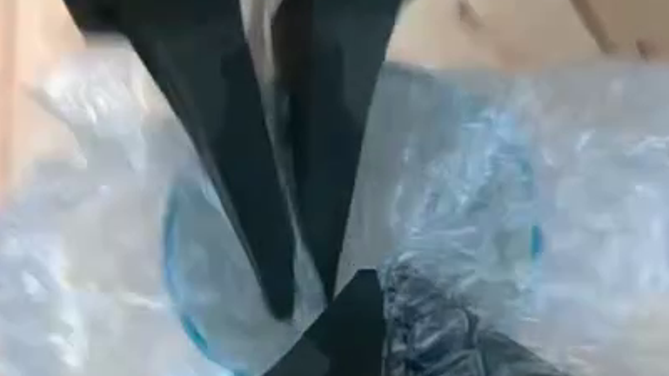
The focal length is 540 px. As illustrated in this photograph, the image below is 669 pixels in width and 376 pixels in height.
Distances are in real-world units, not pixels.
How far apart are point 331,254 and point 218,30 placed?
0.051 metres

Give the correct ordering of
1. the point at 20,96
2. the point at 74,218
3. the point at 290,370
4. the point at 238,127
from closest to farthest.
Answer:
1. the point at 290,370
2. the point at 238,127
3. the point at 74,218
4. the point at 20,96

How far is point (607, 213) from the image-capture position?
0.203 metres

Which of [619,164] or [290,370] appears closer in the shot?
[290,370]

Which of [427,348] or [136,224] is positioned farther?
[136,224]

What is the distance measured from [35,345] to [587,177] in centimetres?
22.2

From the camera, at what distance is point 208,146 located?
106 mm

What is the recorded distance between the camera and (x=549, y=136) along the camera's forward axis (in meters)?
0.216

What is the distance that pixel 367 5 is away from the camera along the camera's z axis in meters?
0.109

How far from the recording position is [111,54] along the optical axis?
26.0cm

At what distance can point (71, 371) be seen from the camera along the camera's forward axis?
200 mm

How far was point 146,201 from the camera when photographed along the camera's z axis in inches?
8.54

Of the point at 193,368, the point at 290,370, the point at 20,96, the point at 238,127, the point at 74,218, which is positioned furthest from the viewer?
the point at 20,96

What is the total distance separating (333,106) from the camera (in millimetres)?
110

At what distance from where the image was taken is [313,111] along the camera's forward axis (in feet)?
0.357

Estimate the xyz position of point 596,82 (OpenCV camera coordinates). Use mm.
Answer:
(111, -45, 230)

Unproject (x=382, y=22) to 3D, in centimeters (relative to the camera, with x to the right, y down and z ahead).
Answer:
(1.0, -3.4, 11.2)

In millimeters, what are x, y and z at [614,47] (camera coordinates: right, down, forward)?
(132, -66, 257)

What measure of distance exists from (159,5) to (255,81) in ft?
0.072

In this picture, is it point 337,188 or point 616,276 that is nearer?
point 337,188

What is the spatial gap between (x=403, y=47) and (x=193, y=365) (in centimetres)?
17.3

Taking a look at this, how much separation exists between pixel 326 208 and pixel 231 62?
1.37 inches
